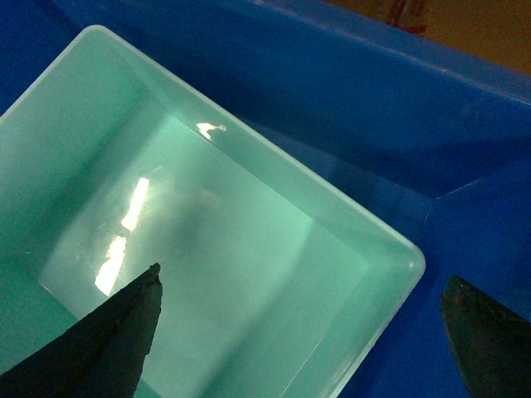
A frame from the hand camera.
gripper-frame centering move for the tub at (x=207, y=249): 0.07 meters left / 0.13 meters down.
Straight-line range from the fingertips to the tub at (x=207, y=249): 0.23 meters.
